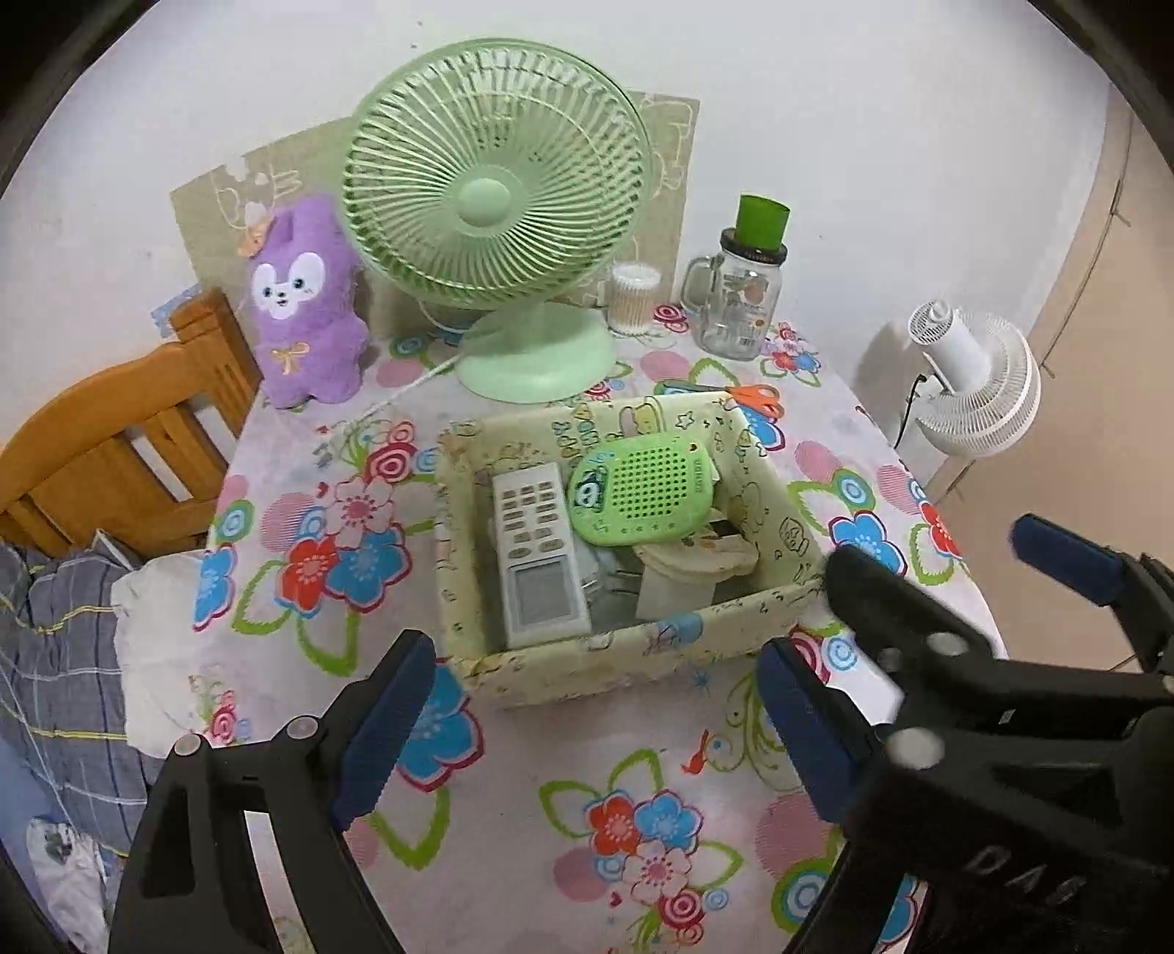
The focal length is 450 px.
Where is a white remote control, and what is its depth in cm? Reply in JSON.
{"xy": [544, 604], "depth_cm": 23.5}
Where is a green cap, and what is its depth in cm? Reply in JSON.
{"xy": [760, 227], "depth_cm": 35.1}
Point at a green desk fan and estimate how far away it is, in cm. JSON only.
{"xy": [499, 164], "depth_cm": 20.1}
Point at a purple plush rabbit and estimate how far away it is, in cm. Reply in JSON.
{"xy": [303, 269], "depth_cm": 32.2}
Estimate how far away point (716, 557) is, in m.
0.26
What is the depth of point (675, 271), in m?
0.52
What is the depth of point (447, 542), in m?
0.22
